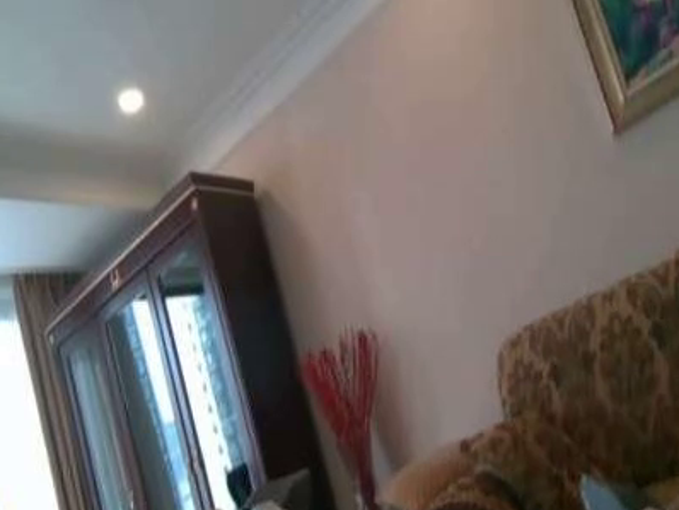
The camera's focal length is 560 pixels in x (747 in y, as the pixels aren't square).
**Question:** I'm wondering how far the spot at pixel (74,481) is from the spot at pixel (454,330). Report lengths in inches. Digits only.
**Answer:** 100.0

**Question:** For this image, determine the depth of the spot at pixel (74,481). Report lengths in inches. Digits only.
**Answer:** 140.1

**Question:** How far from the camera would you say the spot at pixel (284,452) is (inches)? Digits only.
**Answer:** 106.8

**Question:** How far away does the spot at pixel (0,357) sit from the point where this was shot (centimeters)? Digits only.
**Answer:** 364.2

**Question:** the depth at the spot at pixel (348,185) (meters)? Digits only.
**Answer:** 2.804

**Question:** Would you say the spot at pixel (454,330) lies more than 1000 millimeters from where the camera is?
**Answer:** yes

